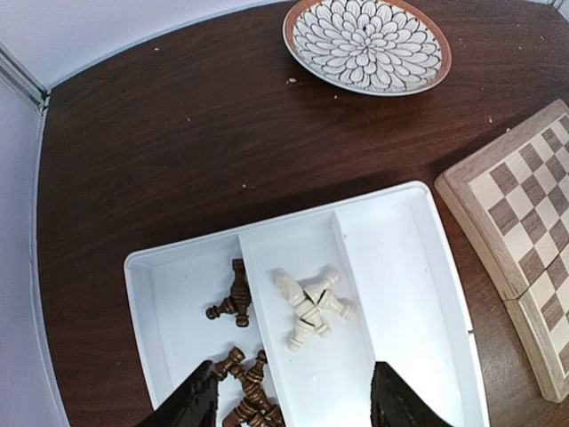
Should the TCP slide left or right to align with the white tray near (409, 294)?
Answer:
Going by the photo, right.
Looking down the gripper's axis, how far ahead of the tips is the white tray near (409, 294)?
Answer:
That'd be 14.0 cm.
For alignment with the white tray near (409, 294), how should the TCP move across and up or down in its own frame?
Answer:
Move 10.2 cm right and 7.5 cm down.
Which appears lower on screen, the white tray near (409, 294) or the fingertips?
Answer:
In the photo, the fingertips appear lower than the white tray near (409, 294).
